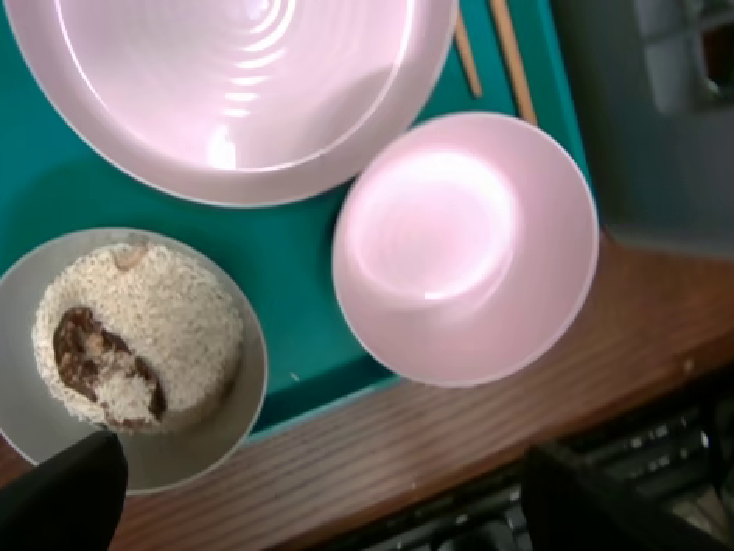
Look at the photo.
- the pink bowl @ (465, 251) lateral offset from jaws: right: 7 centimeters
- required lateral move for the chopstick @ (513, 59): right
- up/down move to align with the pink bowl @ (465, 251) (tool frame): down: 3 centimeters
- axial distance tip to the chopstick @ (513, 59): 20 centimeters
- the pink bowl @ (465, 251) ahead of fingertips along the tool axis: 17 centimeters
